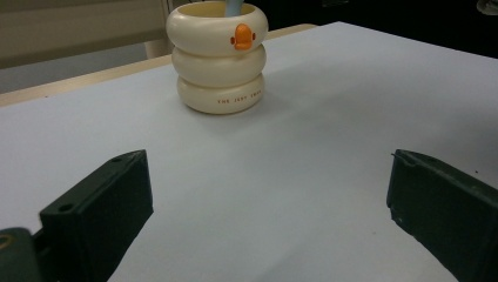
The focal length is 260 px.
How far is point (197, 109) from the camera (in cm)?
28.4
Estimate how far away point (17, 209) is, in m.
0.19
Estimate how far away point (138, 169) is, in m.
0.08
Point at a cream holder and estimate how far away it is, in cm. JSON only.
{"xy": [219, 55], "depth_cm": 24.3}
